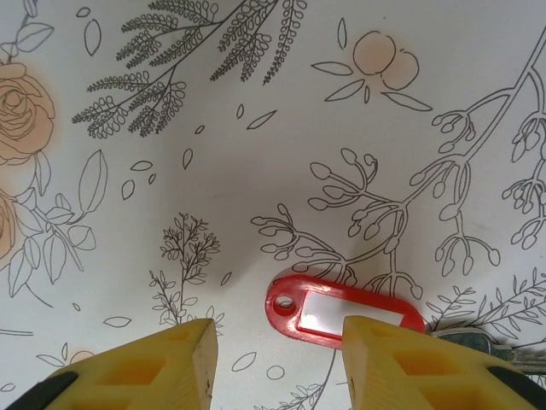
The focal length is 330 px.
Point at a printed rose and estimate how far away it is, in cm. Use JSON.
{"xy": [27, 111], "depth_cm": 9.7}
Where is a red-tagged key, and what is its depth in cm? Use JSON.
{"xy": [308, 307], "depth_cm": 10.5}
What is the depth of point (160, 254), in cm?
10.5
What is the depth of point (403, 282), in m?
0.10
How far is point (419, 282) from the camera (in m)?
0.10
